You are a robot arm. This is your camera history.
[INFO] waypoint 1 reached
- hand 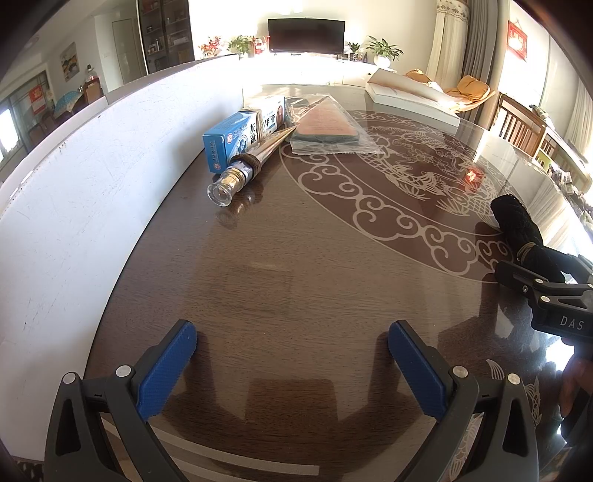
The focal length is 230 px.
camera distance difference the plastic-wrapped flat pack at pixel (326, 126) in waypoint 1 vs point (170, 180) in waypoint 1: 52 mm
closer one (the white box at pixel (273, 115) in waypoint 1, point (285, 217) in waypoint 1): point (285, 217) in waypoint 1
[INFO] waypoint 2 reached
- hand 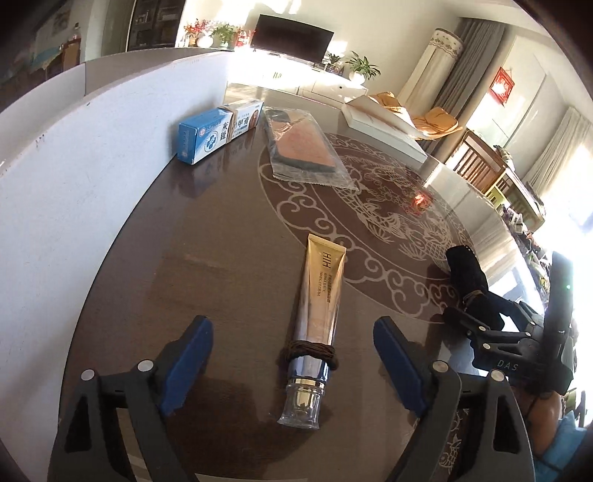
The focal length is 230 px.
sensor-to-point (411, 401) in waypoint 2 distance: 62 mm
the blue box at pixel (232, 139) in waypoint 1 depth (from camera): 172 mm
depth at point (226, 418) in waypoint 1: 88 mm
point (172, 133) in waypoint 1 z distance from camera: 166 mm
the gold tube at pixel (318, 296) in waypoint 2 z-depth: 146 mm
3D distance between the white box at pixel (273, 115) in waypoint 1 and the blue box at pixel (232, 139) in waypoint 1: 91 mm
